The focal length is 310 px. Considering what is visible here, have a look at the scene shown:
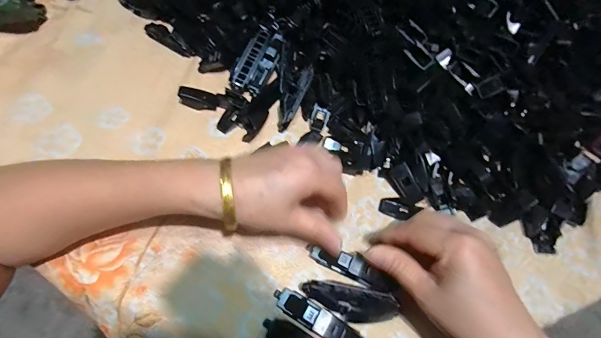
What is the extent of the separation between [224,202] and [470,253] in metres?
0.174

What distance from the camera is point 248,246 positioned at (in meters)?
0.281

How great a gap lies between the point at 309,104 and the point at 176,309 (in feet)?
0.791

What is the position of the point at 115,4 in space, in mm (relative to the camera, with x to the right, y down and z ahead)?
(-255, -227, 425)

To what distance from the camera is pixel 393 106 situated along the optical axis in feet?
1.061

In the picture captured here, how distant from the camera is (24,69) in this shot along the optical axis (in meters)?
0.361

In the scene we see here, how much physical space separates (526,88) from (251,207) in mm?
328

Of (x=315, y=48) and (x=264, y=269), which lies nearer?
(x=264, y=269)

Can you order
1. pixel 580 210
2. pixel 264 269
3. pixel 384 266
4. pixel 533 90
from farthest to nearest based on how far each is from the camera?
pixel 533 90 → pixel 580 210 → pixel 264 269 → pixel 384 266

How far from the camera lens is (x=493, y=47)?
34.9 cm

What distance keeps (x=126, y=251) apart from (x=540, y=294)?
0.372m

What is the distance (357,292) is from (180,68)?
0.327 m

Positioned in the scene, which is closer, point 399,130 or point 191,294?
point 191,294

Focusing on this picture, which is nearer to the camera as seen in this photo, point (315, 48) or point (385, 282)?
point (385, 282)

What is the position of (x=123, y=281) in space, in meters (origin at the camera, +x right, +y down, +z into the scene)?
(-0.149, 0.095, 0.260)

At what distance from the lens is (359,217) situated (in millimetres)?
300

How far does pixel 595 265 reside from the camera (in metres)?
0.289

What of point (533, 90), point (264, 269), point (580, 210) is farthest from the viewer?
point (533, 90)

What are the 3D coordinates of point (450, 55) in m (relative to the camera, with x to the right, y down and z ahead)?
(0.165, -0.125, 0.338)

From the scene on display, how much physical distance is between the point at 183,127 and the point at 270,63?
124mm

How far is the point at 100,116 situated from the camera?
0.333 meters

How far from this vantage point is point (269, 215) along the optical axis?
0.743 ft

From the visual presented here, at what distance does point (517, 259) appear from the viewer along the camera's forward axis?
290mm
